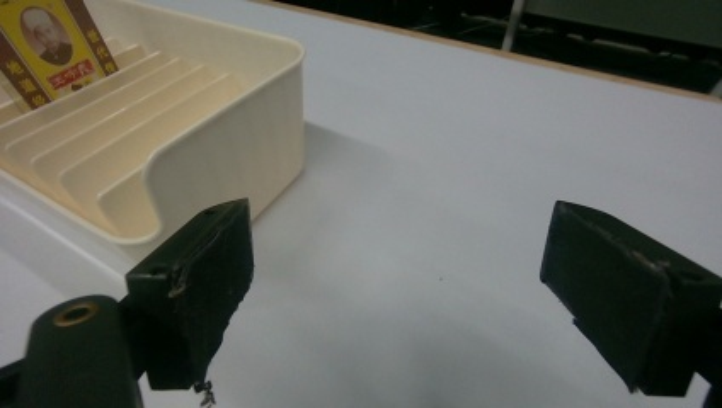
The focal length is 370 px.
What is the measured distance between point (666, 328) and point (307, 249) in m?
0.189

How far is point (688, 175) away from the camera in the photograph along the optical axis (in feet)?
0.888

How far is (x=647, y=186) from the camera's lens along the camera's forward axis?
0.866 ft

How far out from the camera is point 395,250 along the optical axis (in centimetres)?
22.9

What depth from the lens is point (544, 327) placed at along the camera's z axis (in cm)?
19.4

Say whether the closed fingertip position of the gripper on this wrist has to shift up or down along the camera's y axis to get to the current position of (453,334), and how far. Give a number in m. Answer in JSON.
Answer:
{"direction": "down", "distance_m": 0.061}

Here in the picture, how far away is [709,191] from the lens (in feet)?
0.852

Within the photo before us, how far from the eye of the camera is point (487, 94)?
1.150 feet

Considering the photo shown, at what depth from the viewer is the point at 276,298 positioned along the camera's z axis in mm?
208

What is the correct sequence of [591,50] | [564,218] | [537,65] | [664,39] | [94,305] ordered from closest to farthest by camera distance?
[94,305] → [564,218] → [537,65] → [664,39] → [591,50]

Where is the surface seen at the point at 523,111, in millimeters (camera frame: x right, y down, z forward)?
(146, -83, 330)

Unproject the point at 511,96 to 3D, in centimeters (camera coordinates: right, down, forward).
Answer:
(14.3, -10.2, 34.8)

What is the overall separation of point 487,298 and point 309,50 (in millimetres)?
343

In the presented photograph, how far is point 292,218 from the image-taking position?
0.816 feet

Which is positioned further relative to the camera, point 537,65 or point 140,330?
point 537,65

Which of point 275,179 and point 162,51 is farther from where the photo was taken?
point 162,51

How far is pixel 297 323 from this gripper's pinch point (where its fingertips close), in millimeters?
111

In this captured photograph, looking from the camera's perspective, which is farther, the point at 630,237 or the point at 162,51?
the point at 162,51

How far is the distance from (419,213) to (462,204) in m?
0.031

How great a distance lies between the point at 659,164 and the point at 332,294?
0.267m

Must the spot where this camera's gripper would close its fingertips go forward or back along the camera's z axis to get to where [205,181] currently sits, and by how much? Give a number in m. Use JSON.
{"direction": "forward", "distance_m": 0.069}

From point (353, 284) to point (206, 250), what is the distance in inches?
5.89

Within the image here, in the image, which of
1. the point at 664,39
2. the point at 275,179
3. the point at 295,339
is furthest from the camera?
the point at 664,39

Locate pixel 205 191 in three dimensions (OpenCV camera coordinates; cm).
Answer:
(-7.7, -0.6, 18.4)

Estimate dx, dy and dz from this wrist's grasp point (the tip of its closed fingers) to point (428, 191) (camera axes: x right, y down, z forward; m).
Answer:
(0.039, -0.015, 0.152)

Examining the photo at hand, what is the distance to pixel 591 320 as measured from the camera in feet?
0.254

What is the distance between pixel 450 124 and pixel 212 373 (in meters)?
0.253
